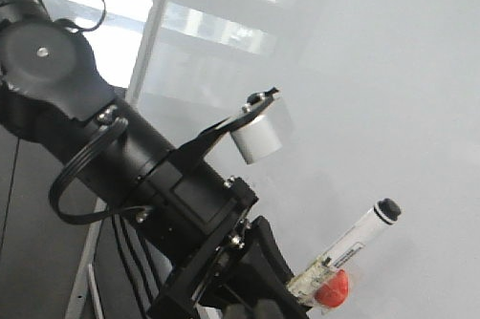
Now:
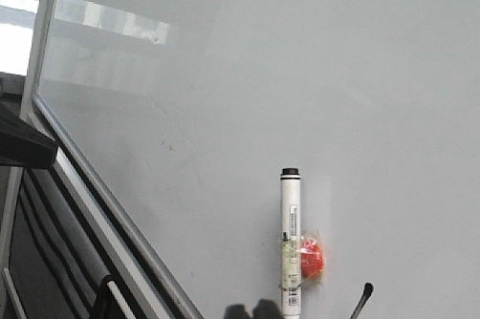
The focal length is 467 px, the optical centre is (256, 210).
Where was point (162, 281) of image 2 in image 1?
hidden
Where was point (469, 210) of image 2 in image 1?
out of view
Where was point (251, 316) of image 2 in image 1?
on the gripper
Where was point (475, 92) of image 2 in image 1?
out of view
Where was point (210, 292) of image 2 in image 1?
out of view
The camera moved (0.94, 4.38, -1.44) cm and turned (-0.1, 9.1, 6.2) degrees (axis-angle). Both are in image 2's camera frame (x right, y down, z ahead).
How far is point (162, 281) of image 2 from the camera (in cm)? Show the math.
In image 1: hidden, so can't triangulate
Depth ≈ 52.2 cm
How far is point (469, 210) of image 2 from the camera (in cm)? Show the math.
In image 1: out of view, so can't triangulate
Depth ≈ 27.2 cm
